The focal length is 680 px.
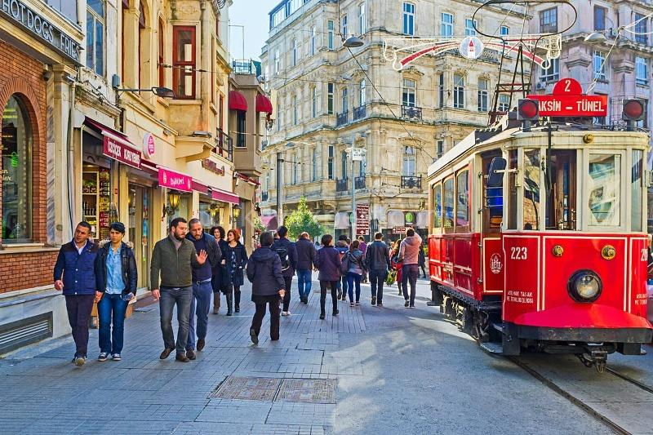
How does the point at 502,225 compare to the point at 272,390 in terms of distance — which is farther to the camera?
the point at 502,225

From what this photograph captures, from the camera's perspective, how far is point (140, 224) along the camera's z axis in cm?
1669

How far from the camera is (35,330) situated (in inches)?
380

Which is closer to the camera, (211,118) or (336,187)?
(211,118)

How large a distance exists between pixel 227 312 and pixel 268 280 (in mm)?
4270

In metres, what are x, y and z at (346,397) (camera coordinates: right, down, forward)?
(0.21, 1.88, 7.04)

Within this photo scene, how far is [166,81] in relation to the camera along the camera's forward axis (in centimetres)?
1795

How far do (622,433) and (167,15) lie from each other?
52.3 ft

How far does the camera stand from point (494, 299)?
30.2 ft

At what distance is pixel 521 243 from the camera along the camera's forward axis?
8344 mm

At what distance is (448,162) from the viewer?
11883 mm

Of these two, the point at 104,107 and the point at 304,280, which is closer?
the point at 104,107

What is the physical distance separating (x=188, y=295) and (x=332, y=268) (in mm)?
5472

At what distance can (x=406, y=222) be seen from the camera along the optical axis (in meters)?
41.9

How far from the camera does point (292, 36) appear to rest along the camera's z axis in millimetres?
49438

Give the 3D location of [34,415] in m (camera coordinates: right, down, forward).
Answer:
(-2.65, 1.79, 6.14)

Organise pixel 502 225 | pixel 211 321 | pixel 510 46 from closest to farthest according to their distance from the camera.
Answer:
pixel 502 225 → pixel 211 321 → pixel 510 46

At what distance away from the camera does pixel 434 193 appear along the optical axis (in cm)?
1388

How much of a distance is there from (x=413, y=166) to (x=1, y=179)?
3481cm

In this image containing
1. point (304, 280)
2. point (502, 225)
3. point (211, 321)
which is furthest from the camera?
point (304, 280)

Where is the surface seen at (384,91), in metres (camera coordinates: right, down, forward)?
(3.50, -7.64, 41.06)

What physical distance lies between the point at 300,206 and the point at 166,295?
34.0 meters

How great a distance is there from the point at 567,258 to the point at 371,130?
33.6m
